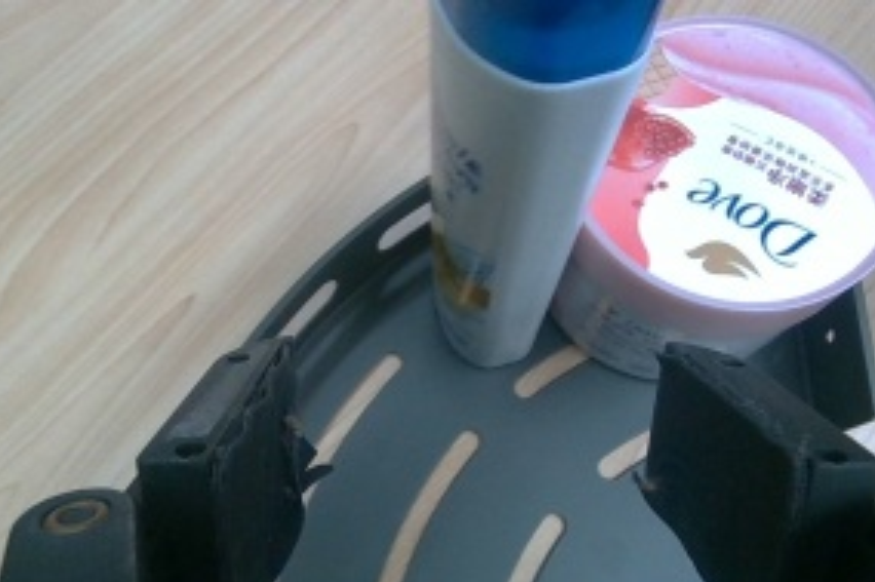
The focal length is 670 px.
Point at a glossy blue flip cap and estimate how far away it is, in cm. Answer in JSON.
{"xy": [549, 38], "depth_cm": 9.8}
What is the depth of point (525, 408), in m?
0.239
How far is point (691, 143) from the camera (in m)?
0.187
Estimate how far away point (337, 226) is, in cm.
26.6
